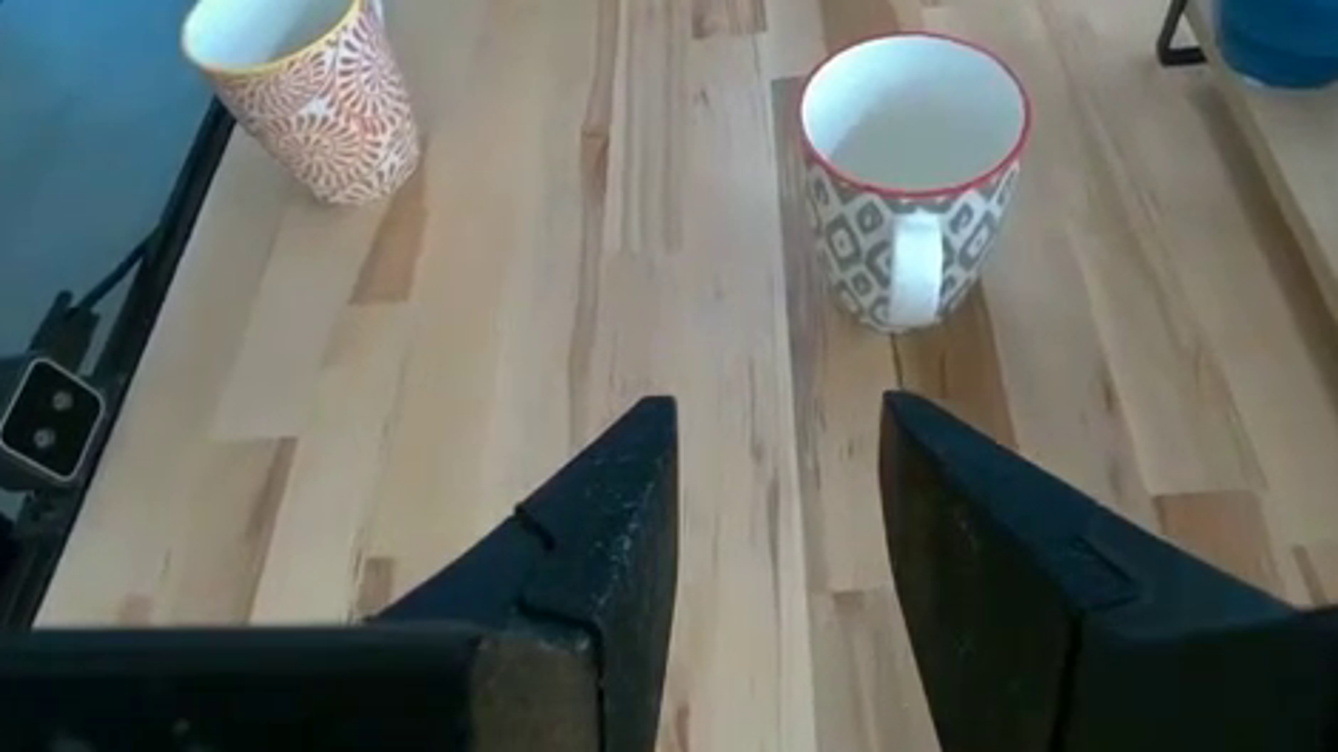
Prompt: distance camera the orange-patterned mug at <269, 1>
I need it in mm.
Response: 452

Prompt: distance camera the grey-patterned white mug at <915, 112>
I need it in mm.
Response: 373

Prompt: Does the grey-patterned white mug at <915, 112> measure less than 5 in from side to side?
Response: yes

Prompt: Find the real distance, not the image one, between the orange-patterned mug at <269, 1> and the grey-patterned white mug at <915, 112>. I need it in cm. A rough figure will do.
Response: 32

